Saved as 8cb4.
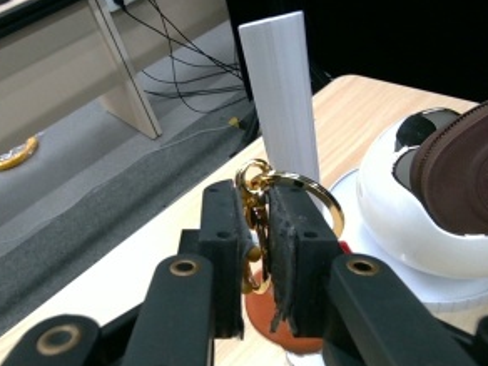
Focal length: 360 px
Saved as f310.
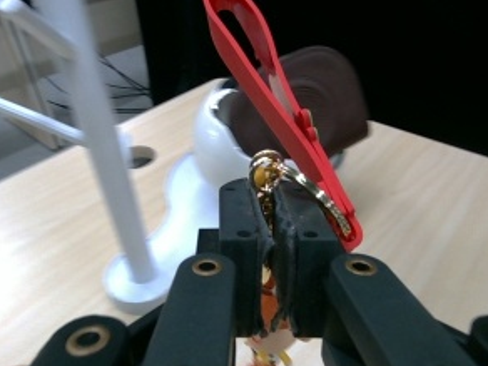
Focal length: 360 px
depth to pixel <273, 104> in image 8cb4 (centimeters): 12.6
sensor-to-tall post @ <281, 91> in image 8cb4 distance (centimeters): 12.1
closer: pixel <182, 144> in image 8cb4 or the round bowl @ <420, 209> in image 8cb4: round bowl @ <420, 209> in image 8cb4
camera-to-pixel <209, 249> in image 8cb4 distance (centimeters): 7.7
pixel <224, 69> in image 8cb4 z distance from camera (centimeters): 195.0
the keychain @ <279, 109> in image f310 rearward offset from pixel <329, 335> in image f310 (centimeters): 3.9
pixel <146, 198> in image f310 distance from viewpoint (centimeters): 37.4
